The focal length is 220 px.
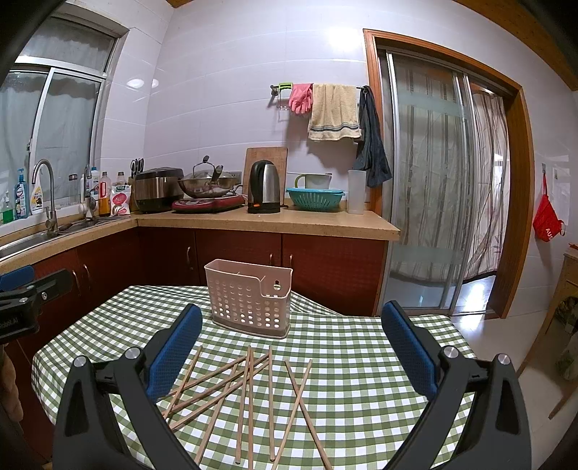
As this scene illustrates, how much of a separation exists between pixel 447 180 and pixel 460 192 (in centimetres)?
13.7

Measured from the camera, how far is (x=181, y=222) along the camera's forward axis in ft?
2.712

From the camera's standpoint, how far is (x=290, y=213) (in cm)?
96.9

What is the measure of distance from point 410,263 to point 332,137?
1.085m

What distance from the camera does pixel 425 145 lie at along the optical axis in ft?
4.234

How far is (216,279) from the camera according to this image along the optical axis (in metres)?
0.446

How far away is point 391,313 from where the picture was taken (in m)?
0.100

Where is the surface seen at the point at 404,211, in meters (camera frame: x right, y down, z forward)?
(0.820, -0.231, 1.440)

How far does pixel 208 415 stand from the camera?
0.243 m

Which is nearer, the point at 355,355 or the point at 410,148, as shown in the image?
the point at 355,355

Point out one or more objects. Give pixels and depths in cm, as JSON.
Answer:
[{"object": "pink perforated utensil holder", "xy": [249, 298], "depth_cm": 43.3}]

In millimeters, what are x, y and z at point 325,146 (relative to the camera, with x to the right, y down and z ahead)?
(199, -564, 1193)

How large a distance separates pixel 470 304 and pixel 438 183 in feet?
3.888

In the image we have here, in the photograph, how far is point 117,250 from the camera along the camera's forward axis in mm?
763

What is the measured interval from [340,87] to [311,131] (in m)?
0.324

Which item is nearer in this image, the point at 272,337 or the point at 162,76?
the point at 272,337

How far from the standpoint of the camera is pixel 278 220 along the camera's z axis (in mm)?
785

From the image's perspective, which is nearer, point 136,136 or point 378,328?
point 378,328
